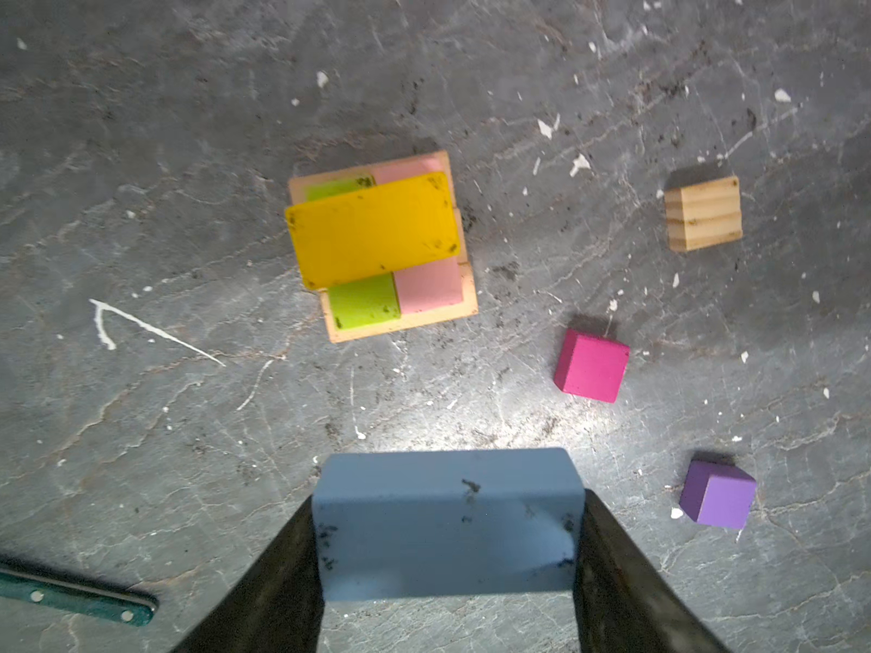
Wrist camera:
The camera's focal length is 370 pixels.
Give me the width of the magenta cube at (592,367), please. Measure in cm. 3.4
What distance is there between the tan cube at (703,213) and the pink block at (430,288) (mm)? 141
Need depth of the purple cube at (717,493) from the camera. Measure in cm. 20.8
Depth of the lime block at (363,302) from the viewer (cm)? 16.3
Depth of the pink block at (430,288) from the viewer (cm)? 16.4
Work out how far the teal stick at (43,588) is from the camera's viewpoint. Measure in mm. 197
